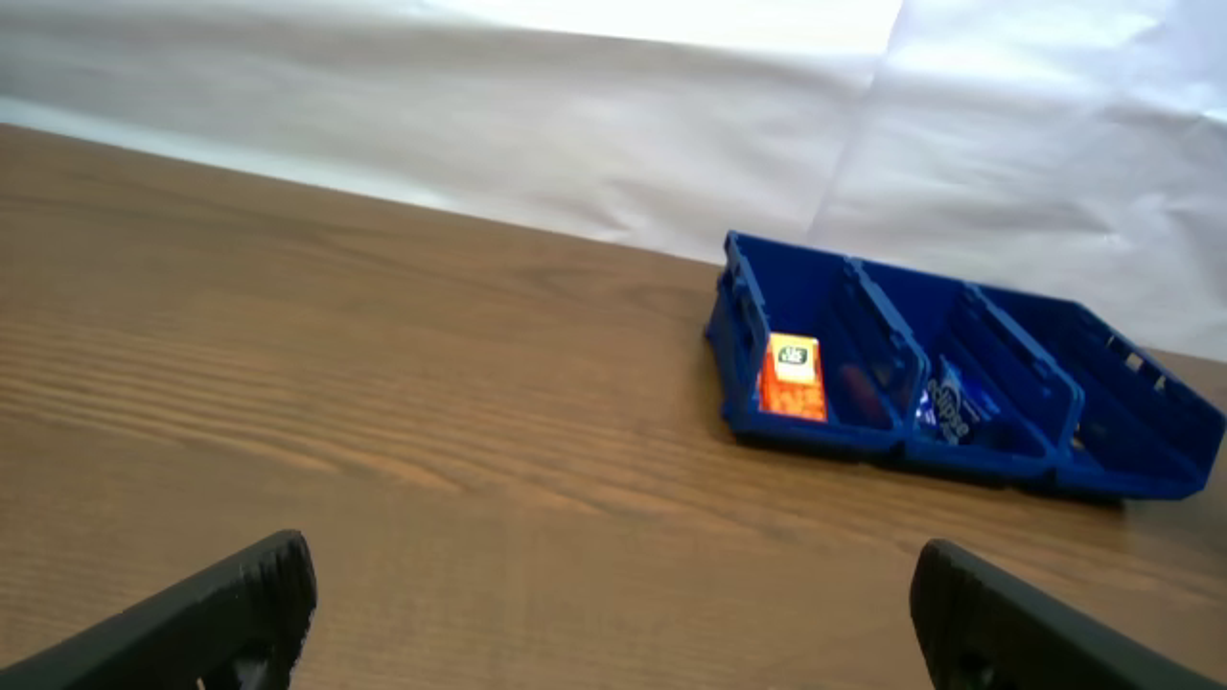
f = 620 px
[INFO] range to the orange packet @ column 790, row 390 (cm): 38.5
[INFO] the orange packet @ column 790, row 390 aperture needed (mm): 39
